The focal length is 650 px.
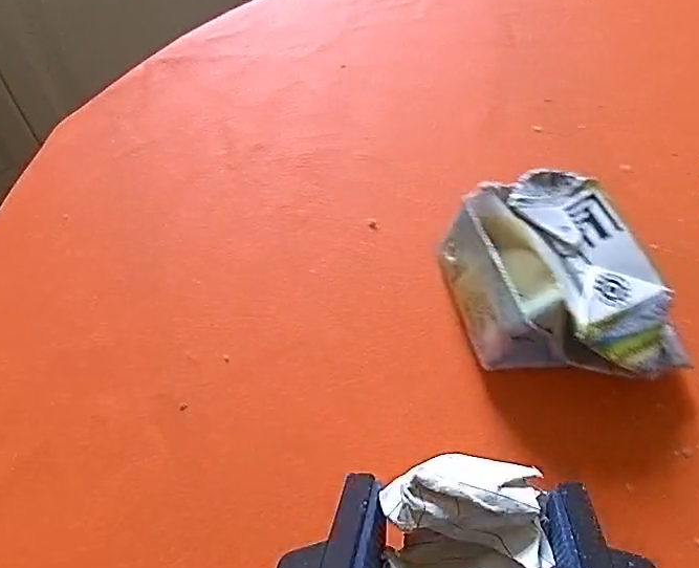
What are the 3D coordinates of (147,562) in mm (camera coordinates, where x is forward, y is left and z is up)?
(208, 74, -94)

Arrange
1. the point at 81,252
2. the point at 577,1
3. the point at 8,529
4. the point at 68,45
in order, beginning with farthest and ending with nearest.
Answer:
the point at 68,45, the point at 577,1, the point at 81,252, the point at 8,529

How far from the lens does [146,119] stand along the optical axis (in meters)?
0.292

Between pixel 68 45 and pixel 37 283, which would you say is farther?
pixel 68 45

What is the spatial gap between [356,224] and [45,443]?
0.150 meters

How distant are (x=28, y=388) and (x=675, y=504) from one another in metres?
0.251

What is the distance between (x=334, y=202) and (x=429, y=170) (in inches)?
1.67

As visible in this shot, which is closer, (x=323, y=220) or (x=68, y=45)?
(x=323, y=220)

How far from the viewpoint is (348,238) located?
10.26 inches

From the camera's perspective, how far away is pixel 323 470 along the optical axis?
22.1 cm

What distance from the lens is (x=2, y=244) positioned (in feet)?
0.871

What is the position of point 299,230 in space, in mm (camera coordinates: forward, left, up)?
(263, 20, 22)

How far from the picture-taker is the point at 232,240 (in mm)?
262

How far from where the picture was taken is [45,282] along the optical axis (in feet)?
0.841

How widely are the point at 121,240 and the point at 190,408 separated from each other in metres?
0.080

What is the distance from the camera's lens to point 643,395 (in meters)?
0.228

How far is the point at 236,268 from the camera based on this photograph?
25.6cm
